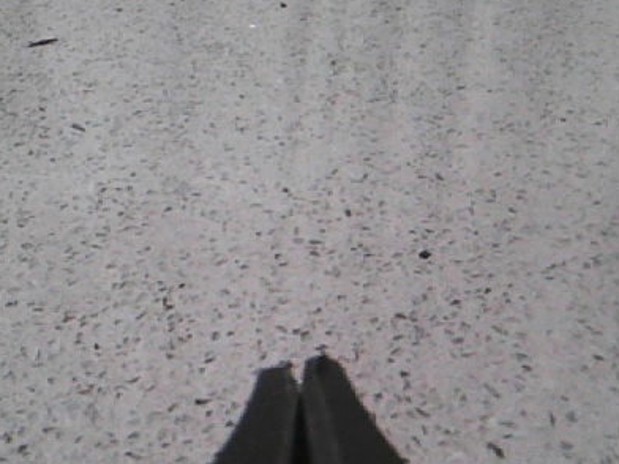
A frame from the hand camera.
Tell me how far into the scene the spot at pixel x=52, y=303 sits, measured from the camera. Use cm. Depth: 19.6 cm.
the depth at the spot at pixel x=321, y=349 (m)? It's about 0.183 m away.
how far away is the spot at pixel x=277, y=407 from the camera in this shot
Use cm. Its depth is about 9.8 cm.
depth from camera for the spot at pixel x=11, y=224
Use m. Around 0.221 m.
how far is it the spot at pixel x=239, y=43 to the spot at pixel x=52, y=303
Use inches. Somewhere around 6.1 in.
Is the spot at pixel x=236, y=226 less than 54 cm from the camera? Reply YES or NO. YES
